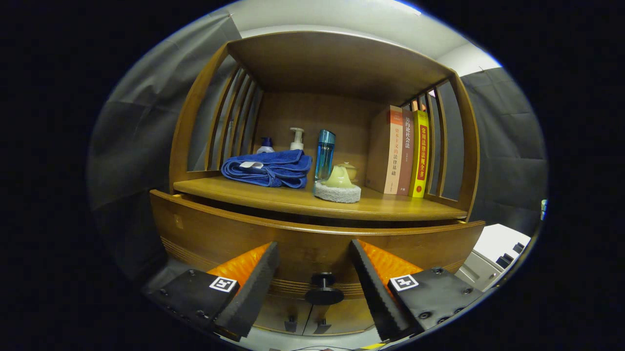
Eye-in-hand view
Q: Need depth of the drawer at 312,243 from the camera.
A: 5.8 inches
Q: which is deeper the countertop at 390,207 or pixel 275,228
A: The countertop at 390,207
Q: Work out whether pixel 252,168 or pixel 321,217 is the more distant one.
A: Pixel 252,168
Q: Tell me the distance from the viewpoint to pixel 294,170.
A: 12.9 inches
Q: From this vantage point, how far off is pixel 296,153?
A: 15.4 inches
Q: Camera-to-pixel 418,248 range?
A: 5.8 inches
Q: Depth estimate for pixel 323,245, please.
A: 5.8 inches
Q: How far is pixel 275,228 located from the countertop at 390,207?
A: 7.6 inches
